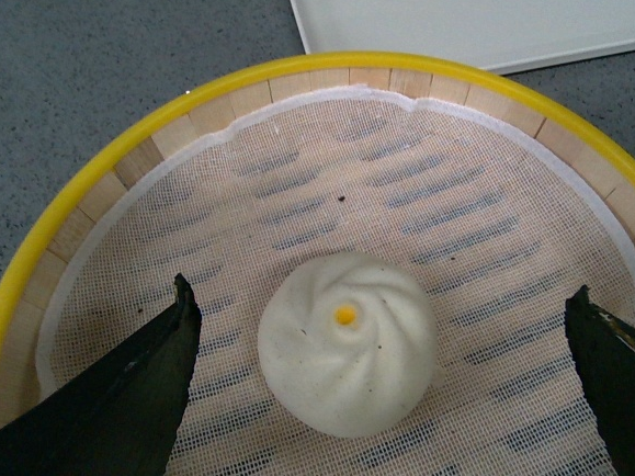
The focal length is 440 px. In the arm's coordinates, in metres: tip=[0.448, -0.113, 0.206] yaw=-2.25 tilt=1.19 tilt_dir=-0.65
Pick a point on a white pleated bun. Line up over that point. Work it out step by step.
White pleated bun: at (348, 343)
Where the gripper would land: (375, 352)
Gap right in the image ≈ -0.008 m
Gap up in the image ≈ 0.003 m
Image right, in the arm's axes = (cos(yaw), sin(yaw)) = (cos(-2.25), sin(-2.25)) = (-0.628, -0.778)
Image up, in the arm's axes = (-sin(yaw), cos(yaw)) = (0.778, -0.628)
Move = gap right × image right + gap up × image up = -0.008 × (-0.628, -0.778) + 0.003 × (0.778, -0.628) = (0.007, 0.004) m
New position = tip + move = (0.448, -0.113) + (0.007, 0.004) = (0.455, -0.109) m
Length of the move = √(0.007² + 0.004²) = 0.008 m
Lined up before the move (within 0.02 m)? 0.008 < 0.02, so yes
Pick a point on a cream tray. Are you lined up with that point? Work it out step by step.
Cream tray: at (483, 3)
Where the gripper would land: (375, 352)
Gap right in the image ≈ 0.088 m
Gap up in the image ≈ 0.264 m
Image right, in the arm's axes = (cos(yaw), sin(yaw)) = (cos(-2.25), sin(-2.25)) = (-0.628, -0.778)
Image up, in the arm's axes = (-sin(yaw), cos(yaw)) = (0.778, -0.628)
Move = gap right × image right + gap up × image up = 0.088 × (-0.628, -0.778) + 0.264 × (0.778, -0.628) = (0.150, -0.234) m
New position = tip + move = (0.448, -0.113) + (0.150, -0.234) = (0.598, -0.347) m
Length of the move = √(0.150² + (-0.234)²) = 0.278 m
Lined up (within 0.02 m)? 0.278 ≥ 0.02, so no
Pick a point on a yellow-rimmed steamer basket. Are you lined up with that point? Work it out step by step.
Yellow-rimmed steamer basket: at (121, 142)
Where the gripper would land: (375, 352)
Gap right in the image ≈ -0.089 m
Gap up in the image ≈ 0.073 m
Image right, in the arm's axes = (cos(yaw), sin(yaw)) = (cos(-2.25), sin(-2.25)) = (-0.628, -0.778)
Image up, in the arm's axes = (-sin(yaw), cos(yaw)) = (0.778, -0.628)
Move = gap right × image right + gap up × image up = -0.089 × (-0.628, -0.778) + 0.073 × (0.778, -0.628) = (0.113, 0.023) m
New position = tip + move = (0.448, -0.113) + (0.113, 0.023) = (0.561, -0.090) m
Length of the move = √(0.113² + 0.023²) = 0.115 m
Lined up (within 0.02 m)? 0.115 ≥ 0.02, so no
